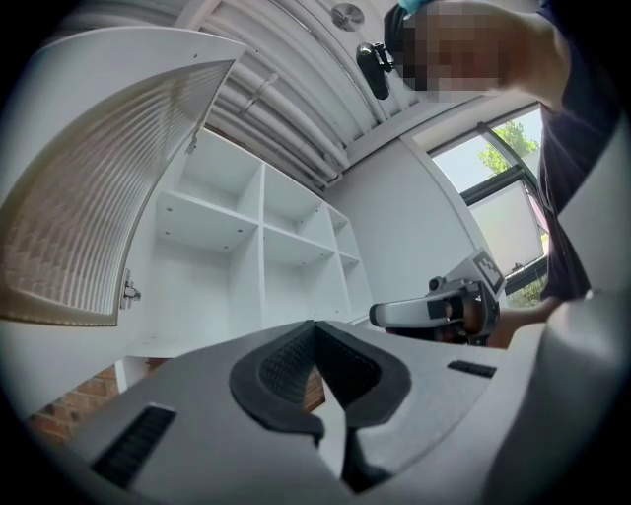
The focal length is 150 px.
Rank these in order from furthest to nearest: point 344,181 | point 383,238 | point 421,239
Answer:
point 344,181 → point 383,238 → point 421,239

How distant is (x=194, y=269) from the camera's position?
426 mm

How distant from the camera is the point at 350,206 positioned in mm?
1443

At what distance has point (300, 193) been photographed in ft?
2.46

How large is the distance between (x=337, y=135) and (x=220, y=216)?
63.48 inches

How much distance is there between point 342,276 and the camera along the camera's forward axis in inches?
26.48

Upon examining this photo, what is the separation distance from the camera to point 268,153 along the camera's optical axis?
3.681 ft

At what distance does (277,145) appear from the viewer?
102.0 cm

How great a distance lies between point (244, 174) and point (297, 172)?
39.43 inches

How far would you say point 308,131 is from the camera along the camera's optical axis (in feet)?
3.10

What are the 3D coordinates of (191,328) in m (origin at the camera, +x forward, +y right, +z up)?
(0.356, -0.386, -0.244)

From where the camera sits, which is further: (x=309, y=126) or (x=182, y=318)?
(x=309, y=126)

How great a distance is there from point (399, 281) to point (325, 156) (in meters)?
1.50

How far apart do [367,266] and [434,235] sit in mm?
575

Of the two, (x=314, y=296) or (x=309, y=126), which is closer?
(x=314, y=296)

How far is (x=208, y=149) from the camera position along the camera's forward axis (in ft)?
1.39

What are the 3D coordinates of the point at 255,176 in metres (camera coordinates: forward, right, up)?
(0.552, -0.244, 0.310)
